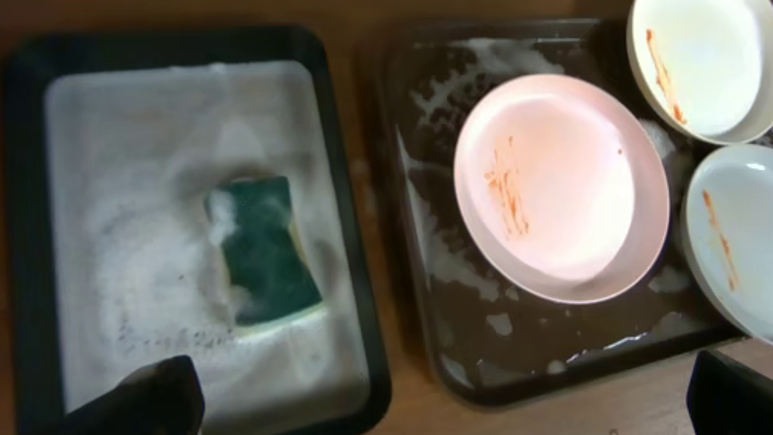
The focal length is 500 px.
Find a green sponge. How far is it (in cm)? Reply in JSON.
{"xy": [248, 206], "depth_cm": 30.6}
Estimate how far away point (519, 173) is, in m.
0.401
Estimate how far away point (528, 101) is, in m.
0.413
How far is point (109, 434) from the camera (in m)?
0.071
